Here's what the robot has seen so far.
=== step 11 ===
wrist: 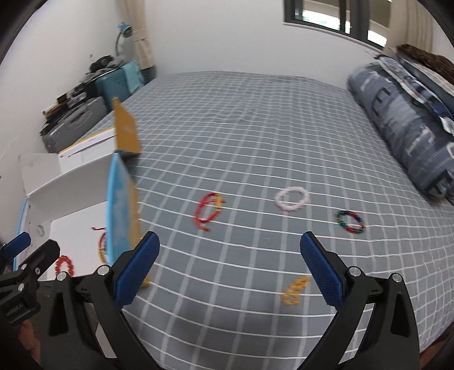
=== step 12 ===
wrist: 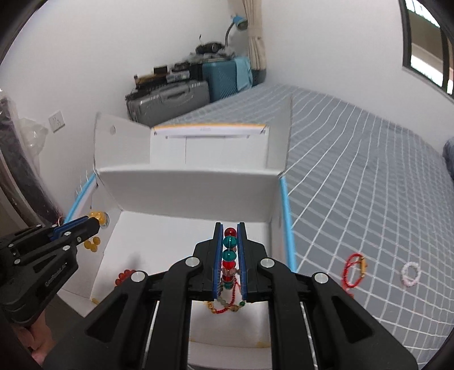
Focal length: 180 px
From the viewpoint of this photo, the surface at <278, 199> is 22.9 centimeters away.
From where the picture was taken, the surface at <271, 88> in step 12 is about 102.2 centimeters away.
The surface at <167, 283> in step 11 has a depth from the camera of 24.2 centimeters.
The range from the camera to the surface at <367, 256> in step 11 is 24.6 centimeters.
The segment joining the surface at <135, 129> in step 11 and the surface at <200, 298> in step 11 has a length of 48.0 centimeters.
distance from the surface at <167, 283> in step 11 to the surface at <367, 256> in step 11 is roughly 37.6 centimeters
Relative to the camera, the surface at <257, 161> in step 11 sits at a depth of 44.9 centimeters.
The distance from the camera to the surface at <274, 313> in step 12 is 4.9 centimeters.
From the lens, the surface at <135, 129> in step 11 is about 45.3 centimeters away.
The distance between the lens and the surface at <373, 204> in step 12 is 34.4 centimeters.
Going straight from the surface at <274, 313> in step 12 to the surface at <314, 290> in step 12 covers 2.2 centimeters.
